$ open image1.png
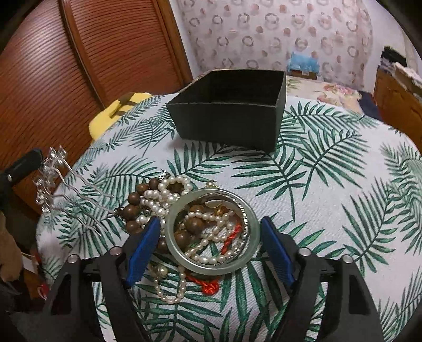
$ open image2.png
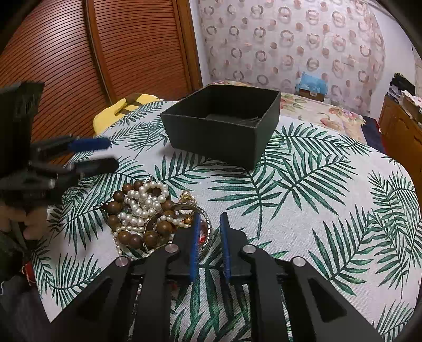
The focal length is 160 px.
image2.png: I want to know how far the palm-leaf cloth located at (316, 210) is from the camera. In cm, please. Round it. 13 centimeters
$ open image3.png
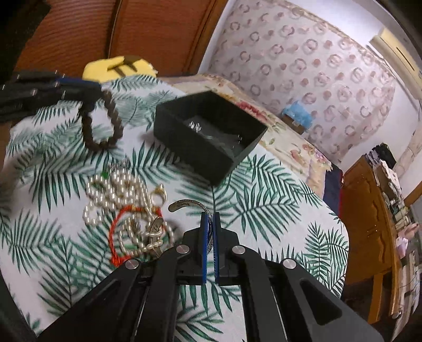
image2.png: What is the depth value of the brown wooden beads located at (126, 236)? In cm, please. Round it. 12 centimeters
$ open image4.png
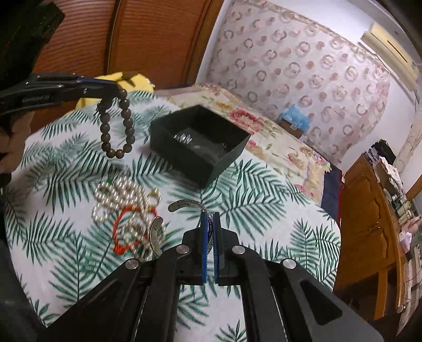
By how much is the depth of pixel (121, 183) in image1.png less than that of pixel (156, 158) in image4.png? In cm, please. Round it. 6 centimeters
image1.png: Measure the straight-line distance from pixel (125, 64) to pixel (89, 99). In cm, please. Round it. 31 centimeters
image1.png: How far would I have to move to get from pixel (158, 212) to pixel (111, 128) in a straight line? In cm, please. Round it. 32 centimeters
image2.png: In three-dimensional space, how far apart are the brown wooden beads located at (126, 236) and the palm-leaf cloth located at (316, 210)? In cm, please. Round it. 18 centimeters
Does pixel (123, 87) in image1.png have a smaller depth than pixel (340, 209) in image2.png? no
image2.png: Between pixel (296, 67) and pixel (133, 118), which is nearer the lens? pixel (133, 118)
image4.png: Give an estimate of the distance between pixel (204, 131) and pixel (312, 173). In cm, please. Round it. 94 centimeters
